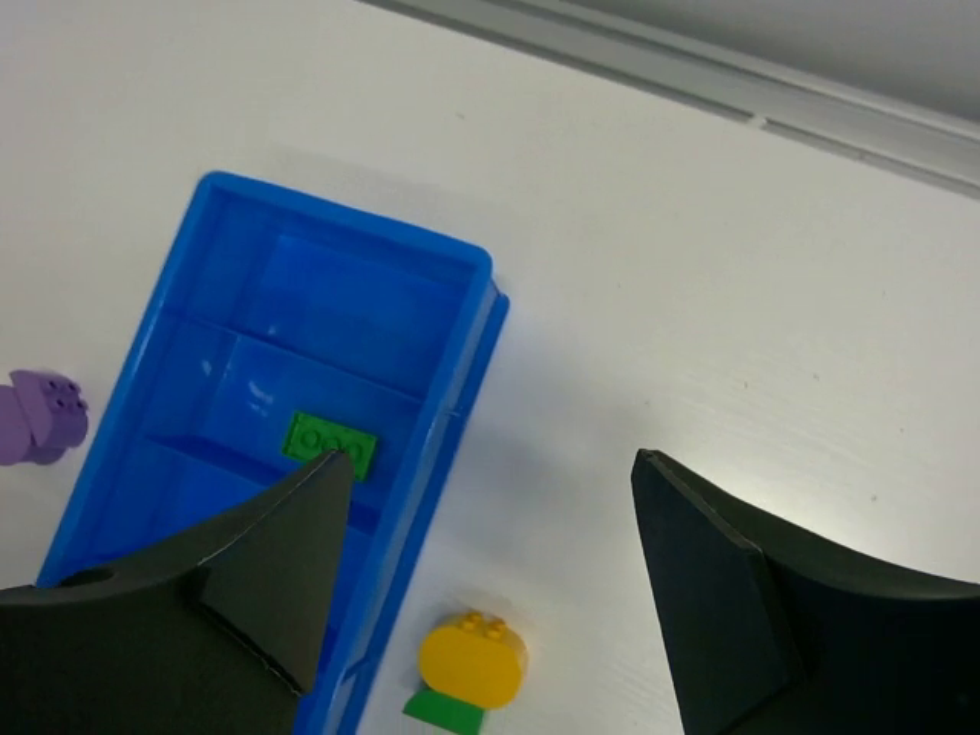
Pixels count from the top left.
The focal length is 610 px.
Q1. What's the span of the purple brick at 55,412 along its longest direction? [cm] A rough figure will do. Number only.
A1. 6

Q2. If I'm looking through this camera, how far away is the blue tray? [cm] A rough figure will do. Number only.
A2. 43

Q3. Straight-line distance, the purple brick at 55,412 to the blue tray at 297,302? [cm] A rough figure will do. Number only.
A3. 20

